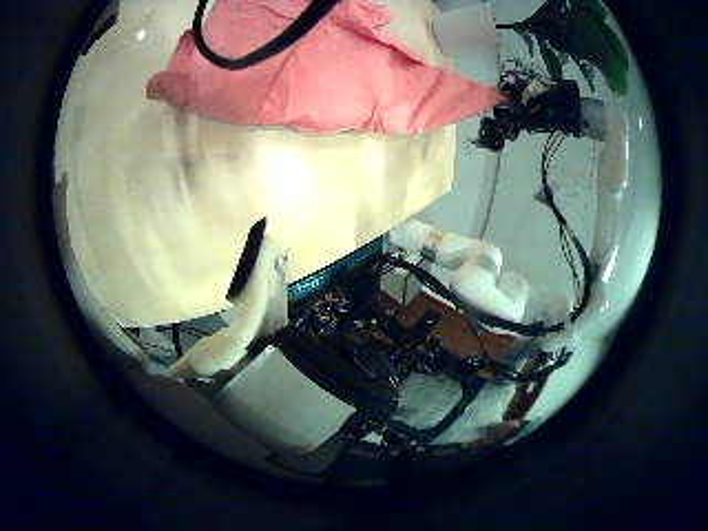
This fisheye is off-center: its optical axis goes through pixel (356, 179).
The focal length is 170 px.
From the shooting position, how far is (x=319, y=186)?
0.268 m

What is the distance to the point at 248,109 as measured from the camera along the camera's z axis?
0.161m

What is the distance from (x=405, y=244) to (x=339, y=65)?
454 mm

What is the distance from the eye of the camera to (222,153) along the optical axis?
0.547 ft

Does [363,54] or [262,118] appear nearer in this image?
[262,118]

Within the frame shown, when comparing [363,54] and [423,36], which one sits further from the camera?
[423,36]

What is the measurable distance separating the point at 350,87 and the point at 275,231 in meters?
0.246

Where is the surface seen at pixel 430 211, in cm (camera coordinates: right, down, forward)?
(60.8, 26.5, 130.3)

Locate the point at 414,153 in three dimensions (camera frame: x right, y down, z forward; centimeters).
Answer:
(15.6, -6.8, 43.2)

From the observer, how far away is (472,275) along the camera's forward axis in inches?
10.43

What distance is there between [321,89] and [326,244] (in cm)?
26.1

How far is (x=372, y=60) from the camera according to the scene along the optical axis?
0.251 metres

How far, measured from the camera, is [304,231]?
26.4cm

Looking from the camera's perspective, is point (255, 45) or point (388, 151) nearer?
point (255, 45)

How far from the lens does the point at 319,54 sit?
19.4 cm

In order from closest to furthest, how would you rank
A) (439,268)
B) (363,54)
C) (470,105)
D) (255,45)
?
(255,45), (363,54), (470,105), (439,268)

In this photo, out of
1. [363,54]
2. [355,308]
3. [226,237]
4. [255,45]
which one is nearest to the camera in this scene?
[255,45]

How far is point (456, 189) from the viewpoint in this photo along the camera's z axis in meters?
1.093

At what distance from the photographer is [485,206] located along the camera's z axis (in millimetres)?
956

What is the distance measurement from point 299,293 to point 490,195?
1.185m

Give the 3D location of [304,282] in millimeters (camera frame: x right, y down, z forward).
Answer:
(-119, 234, 334)

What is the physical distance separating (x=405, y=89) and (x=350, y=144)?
0.160 meters

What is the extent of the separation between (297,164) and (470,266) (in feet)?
1.292
